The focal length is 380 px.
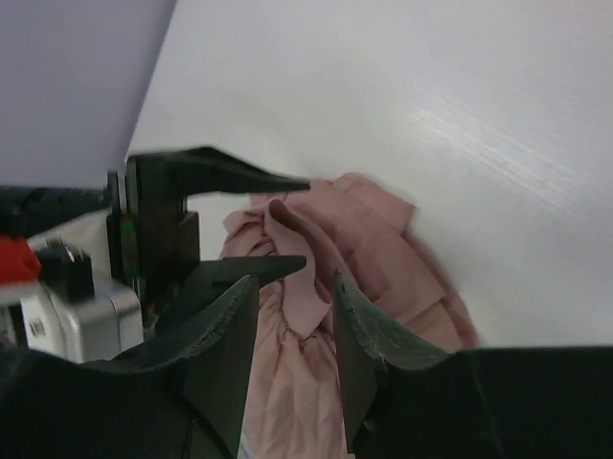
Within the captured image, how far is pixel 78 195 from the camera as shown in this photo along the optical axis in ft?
0.684

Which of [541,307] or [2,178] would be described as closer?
[541,307]

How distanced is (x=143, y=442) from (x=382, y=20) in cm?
39.9

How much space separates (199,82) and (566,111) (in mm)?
483

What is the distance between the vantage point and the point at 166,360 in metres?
0.068

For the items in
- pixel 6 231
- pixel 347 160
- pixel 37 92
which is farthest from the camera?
pixel 37 92

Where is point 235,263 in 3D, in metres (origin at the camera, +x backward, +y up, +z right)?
(-0.267, -0.022, -0.052)

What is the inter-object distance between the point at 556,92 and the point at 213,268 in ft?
0.889

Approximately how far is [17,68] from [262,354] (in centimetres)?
62.5

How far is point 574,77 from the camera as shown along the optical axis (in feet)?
0.849

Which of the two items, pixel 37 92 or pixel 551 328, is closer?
pixel 551 328

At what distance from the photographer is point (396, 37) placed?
1.154ft

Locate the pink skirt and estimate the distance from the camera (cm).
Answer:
[383, 259], 32.7 cm

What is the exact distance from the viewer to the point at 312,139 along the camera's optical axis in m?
0.416

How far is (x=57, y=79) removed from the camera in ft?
2.124

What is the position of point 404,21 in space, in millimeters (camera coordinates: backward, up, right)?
(-346, 195, 89)

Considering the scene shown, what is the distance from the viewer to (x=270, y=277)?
0.840ft

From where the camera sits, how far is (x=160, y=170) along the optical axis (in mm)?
183
